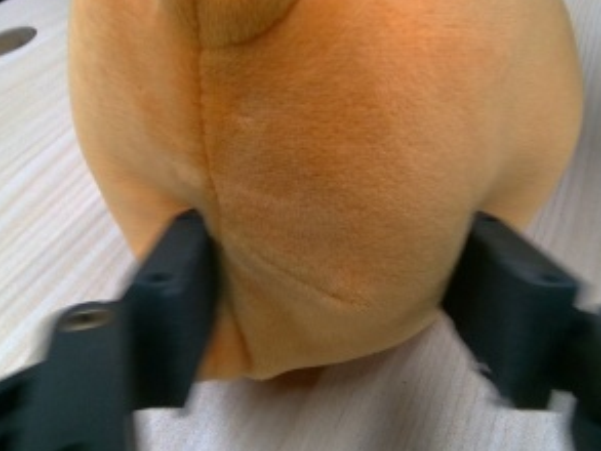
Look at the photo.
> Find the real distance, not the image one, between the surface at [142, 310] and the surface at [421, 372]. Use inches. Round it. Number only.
3
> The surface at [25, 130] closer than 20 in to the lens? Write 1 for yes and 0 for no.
1
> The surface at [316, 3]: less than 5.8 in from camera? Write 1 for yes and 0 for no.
1
